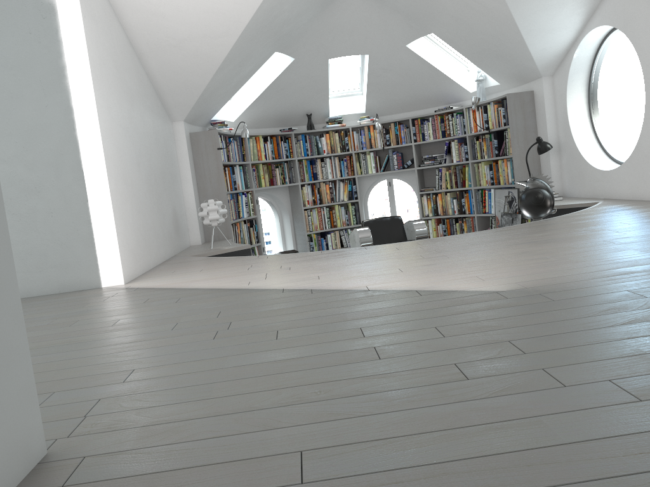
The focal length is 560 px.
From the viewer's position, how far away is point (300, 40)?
7.18m

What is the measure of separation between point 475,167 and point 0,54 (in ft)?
19.7

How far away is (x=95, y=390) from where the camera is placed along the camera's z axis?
5.86ft

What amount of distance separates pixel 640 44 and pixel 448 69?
307 centimetres

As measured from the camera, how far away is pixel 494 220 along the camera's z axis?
25.5 feet

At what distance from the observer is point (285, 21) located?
20.0 ft

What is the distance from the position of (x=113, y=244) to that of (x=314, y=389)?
2.98 meters

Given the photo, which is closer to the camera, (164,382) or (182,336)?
(164,382)

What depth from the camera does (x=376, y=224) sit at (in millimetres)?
7048

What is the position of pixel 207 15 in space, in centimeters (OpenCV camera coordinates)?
(-105, -189, 503)

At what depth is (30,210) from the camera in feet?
13.3

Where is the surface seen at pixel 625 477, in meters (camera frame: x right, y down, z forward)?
(0.52, 0.43, 0.96)

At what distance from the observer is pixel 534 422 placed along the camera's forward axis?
1205mm

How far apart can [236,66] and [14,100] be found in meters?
2.69

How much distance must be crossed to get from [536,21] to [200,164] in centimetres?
410

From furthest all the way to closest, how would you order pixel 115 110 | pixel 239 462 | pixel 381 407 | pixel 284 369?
1. pixel 115 110
2. pixel 284 369
3. pixel 381 407
4. pixel 239 462

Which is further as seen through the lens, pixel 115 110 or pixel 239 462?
pixel 115 110

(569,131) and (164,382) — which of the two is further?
(569,131)

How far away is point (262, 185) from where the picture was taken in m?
8.16

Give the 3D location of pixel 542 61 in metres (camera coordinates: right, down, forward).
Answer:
(2.50, -1.90, 6.47)

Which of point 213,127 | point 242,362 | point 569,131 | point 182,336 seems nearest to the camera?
point 242,362

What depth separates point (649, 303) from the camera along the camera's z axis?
6.45 feet

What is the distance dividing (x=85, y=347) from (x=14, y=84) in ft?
8.25
